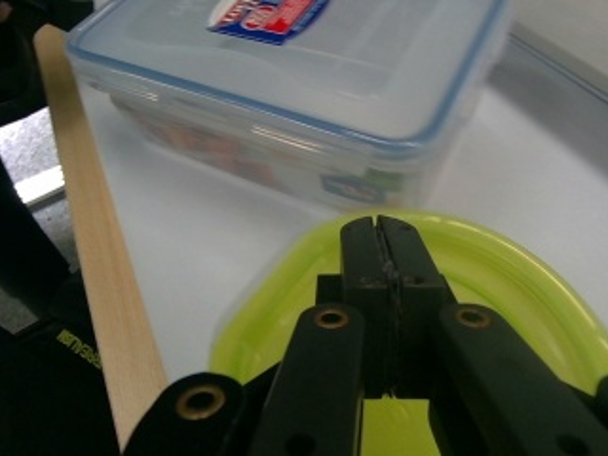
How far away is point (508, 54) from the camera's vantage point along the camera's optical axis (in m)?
0.256

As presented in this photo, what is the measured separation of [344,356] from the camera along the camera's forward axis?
6.3 centimetres

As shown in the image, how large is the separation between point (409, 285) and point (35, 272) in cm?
47.9

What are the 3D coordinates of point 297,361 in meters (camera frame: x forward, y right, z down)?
(0.062, -0.001, 0.020)

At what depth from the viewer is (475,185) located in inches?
8.22

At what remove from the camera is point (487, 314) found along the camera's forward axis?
2.79 inches

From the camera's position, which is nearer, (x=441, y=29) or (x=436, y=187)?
(x=441, y=29)

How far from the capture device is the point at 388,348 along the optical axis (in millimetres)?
82

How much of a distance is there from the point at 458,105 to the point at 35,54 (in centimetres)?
34.7

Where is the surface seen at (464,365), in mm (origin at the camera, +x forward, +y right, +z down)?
(59, 24, 21)

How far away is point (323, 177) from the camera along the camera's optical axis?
18.1 cm

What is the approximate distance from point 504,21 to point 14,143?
1691 mm

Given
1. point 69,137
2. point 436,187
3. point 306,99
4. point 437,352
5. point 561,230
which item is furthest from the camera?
point 69,137

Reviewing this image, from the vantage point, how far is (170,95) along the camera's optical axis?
0.605ft

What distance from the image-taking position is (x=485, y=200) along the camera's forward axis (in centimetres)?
20.3

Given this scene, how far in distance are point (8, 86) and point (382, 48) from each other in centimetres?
29.1

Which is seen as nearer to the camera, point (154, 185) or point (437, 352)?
point (437, 352)

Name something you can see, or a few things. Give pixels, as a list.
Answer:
- dish (496,276)
